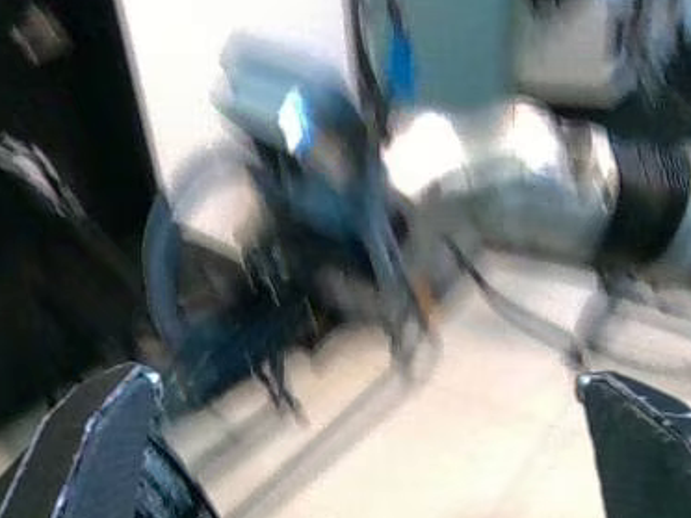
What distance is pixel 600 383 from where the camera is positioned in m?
0.11

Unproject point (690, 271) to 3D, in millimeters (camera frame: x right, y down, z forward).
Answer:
(159, 6, 354)

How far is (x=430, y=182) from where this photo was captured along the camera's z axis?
0.33 metres

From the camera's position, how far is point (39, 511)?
0.07 m

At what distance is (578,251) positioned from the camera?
352mm

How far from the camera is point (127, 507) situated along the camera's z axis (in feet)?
0.30

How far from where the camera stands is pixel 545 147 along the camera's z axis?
1.106ft

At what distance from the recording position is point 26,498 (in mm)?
74

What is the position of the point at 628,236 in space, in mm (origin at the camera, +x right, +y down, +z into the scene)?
(127, -10, 346)

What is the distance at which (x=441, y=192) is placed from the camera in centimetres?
33.0

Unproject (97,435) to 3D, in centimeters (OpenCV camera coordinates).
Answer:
(-2.8, 2.0, 8.5)

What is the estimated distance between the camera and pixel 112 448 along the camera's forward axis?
0.09 m
